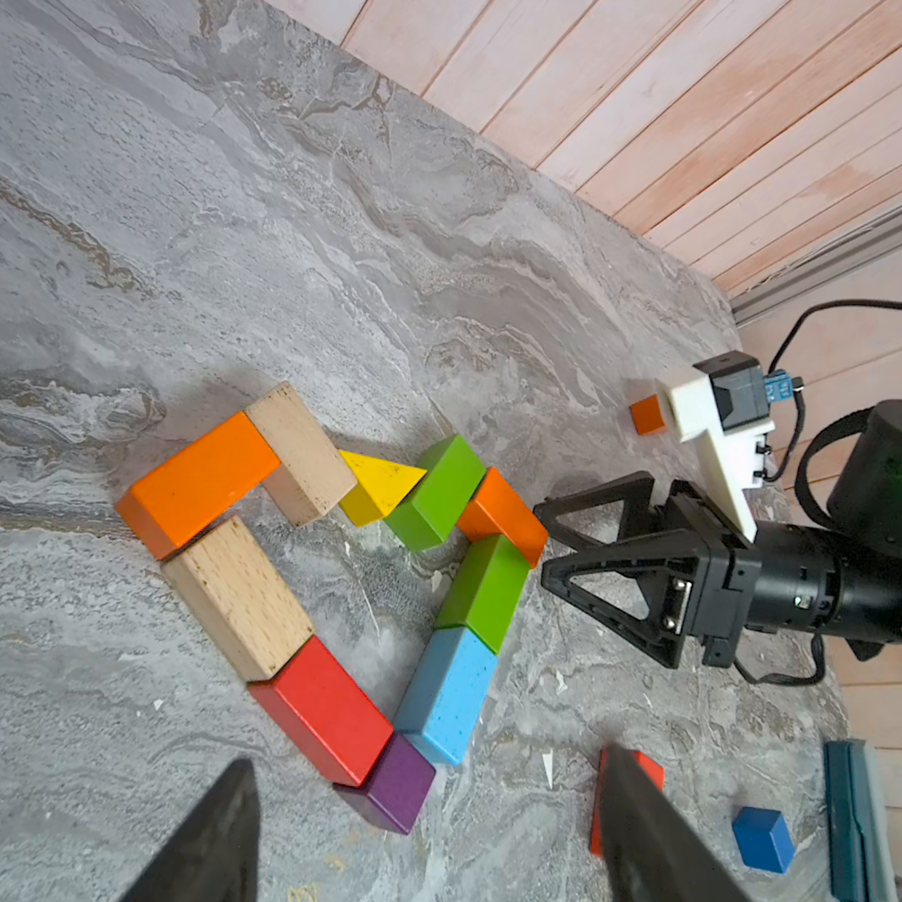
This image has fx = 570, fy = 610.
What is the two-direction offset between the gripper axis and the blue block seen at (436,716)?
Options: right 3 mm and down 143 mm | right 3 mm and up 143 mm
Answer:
right 3 mm and down 143 mm
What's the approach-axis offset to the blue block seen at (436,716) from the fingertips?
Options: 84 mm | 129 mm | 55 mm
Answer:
129 mm
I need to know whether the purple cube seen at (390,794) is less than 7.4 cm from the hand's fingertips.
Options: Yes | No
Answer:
No
